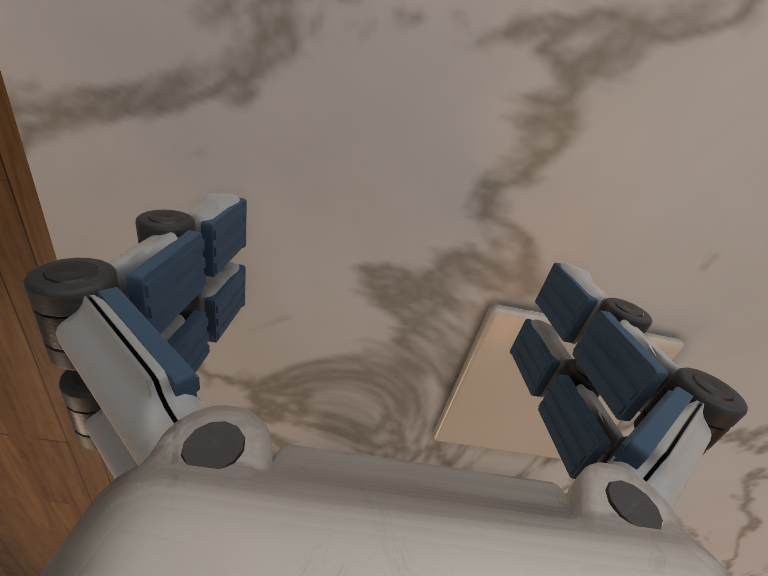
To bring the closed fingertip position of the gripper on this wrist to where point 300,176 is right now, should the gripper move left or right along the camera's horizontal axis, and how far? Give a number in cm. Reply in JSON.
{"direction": "left", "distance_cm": 4.6}

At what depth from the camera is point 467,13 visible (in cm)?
14.5

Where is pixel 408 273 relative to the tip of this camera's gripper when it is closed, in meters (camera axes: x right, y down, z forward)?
(0.010, -0.006, 0.060)

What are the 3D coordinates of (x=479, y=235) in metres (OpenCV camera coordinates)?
(0.052, -0.029, 0.196)

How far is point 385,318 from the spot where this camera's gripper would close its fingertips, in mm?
80

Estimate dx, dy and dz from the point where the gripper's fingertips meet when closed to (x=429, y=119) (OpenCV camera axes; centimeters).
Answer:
(1.7, -7.6, 1.7)

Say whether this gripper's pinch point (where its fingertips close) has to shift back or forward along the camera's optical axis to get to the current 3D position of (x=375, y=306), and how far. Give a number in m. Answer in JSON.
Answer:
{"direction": "forward", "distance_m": 0.072}

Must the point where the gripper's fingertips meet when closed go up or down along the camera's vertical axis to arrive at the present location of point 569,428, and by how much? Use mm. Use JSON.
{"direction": "down", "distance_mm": 48}

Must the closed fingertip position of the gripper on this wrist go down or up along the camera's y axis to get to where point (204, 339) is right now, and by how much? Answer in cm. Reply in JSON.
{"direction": "down", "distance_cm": 1.9}

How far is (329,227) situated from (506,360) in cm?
14.1

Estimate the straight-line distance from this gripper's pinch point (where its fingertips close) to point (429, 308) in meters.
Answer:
0.078

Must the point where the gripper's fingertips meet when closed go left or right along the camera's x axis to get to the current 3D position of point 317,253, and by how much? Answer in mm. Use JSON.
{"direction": "left", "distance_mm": 42}

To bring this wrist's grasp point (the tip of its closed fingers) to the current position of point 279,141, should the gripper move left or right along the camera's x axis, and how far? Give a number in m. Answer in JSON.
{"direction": "left", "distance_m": 0.054}

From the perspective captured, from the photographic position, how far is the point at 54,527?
2265mm

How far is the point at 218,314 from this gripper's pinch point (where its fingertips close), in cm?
6.7

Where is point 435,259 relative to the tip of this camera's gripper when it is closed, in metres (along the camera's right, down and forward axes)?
(0.026, -0.014, 0.055)

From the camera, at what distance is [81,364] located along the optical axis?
65 mm

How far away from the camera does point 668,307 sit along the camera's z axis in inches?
8.62

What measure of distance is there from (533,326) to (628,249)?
0.312ft

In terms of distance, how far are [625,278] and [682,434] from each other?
16.3cm
